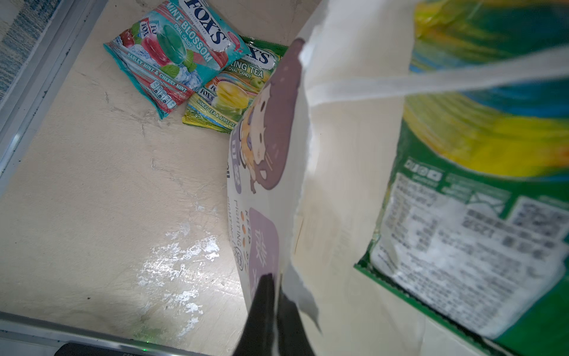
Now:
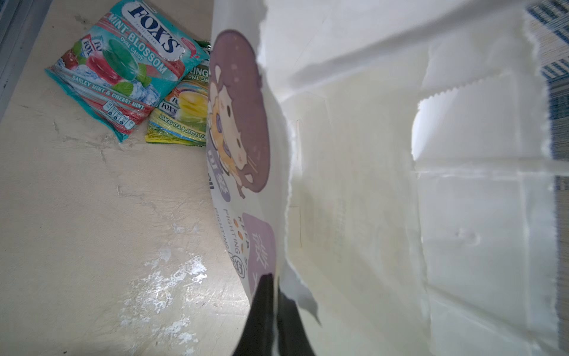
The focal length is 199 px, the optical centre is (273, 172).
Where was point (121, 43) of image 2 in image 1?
[174, 29]
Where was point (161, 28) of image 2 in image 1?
[211, 20]
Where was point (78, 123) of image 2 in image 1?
[126, 96]
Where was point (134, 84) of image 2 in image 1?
[181, 68]
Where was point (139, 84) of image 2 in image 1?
[184, 68]
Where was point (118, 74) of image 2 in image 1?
[167, 57]
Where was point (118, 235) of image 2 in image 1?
[147, 203]
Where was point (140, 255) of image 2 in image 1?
[163, 225]
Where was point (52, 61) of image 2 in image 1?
[111, 37]
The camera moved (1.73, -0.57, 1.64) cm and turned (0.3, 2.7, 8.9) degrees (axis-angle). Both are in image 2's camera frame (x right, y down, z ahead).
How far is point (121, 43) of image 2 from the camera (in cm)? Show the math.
In image 1: (174, 29)
Lens distortion: small, but non-square pixels can throw off triangulation
Estimated depth ≈ 25.9 cm
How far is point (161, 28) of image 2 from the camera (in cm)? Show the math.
In image 1: (211, 20)
Lens distortion: small, but non-square pixels can throw off triangulation
Estimated depth ≈ 26.8 cm
